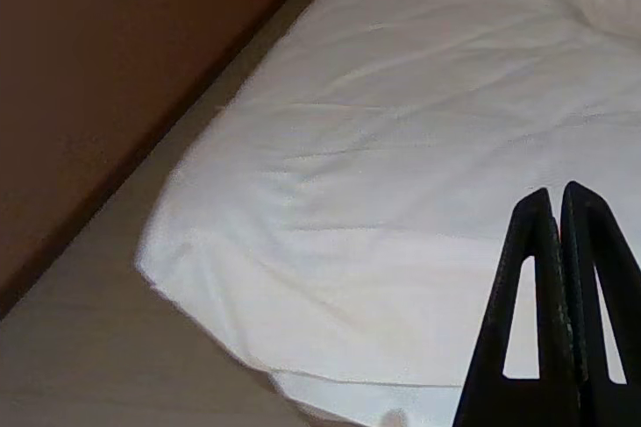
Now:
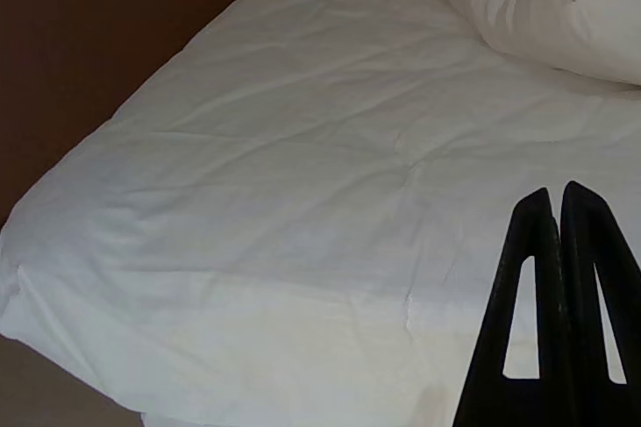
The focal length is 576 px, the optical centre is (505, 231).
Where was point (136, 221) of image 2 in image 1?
[299, 183]
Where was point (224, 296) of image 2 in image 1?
[390, 251]
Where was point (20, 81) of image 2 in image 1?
[88, 72]
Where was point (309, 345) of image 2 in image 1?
[466, 296]
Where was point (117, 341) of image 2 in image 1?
[274, 298]
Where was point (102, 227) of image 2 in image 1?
[267, 189]
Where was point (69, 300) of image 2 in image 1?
[234, 258]
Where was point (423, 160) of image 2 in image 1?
[561, 127]
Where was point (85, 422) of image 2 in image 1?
[175, 396]
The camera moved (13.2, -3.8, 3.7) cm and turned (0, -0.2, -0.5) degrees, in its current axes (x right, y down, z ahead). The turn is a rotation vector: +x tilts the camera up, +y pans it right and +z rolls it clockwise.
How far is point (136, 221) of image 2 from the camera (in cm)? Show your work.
Match in image 1: (299, 183)
Lens distortion: small
Corrected for the turn = (299, 183) rotated by (0, 0.2, 0.5) degrees = (302, 181)
Shift in x = 302 - 136 = 166 px
Pixels from centre = 302 - 505 = -203 px
Depth = (focal length × move right - pixels from centre × move ahead) / shift = (576 × 13.2 - (-203) × 3.7) / 166 = (7603.2 - (-751.1)) / 166 = 8354.3 / 166 = 50.3 cm
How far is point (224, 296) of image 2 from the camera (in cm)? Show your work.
Match in image 1: (390, 251)
Lens distortion: small
Corrected for the turn = (390, 251) rotated by (0, 0.2, 0.5) degrees = (392, 250)
Shift in x = 392 - 224 = 168 px
Pixels from centre = 392 - 505 = -113 px
Depth = (focal length × move right - pixels from centre × move ahead) / shift = (576 × 13.2 - (-113) × 3.7) / 168 = (7603.2 - (-418.1)) / 168 = 8021.3 / 168 = 47.7 cm
